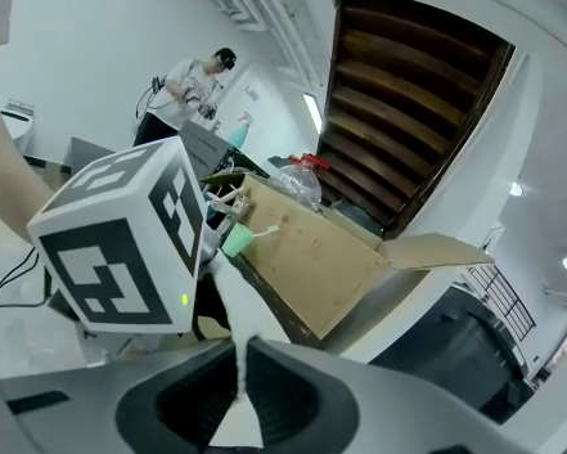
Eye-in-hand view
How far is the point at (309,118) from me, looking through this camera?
381.3cm.

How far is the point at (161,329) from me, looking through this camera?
6.6cm.

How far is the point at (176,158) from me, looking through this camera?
8.2cm.

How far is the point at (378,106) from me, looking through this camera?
164.8cm.

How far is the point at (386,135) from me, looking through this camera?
180.9cm.

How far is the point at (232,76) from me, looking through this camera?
223.3cm.

